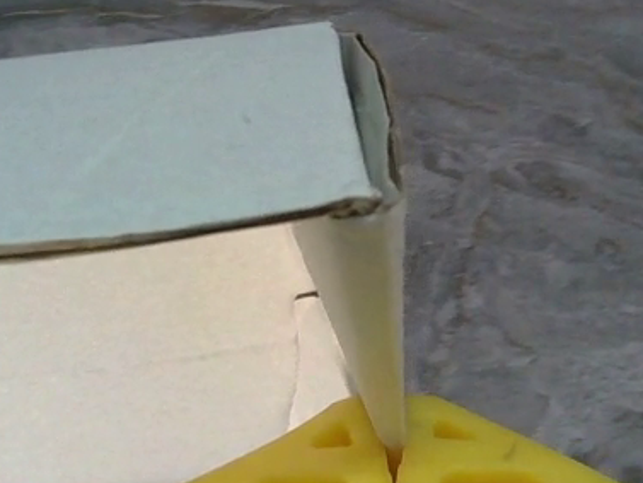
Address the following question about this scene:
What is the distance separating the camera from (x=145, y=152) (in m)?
0.067

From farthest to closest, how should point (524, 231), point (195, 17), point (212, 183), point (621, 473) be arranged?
point (195, 17), point (524, 231), point (621, 473), point (212, 183)

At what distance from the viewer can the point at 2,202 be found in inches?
2.52

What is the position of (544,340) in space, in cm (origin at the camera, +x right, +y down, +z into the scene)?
(11.8, 5.2, 34.6)

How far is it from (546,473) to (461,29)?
38.6 cm

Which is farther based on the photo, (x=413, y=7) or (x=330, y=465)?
(x=413, y=7)

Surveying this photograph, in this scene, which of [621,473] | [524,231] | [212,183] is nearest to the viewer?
[212,183]

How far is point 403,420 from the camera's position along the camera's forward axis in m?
0.078

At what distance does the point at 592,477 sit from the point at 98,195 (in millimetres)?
57

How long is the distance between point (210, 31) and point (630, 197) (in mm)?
270

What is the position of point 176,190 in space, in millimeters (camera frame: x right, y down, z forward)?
(-13, -5, 63)

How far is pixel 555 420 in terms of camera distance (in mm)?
332

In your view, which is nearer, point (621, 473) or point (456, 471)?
point (456, 471)

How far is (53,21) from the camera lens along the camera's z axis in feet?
1.297

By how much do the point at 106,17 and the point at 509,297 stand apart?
284 mm

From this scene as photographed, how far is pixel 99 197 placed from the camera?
2.48 inches

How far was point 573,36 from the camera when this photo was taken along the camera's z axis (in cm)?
42.0

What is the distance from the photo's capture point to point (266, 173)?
0.206 feet

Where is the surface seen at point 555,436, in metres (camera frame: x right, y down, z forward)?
(0.116, 0.096, 0.329)

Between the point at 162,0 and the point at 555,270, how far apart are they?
0.926 feet

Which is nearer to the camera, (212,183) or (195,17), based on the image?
(212,183)

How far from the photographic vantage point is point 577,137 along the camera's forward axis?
0.392 metres
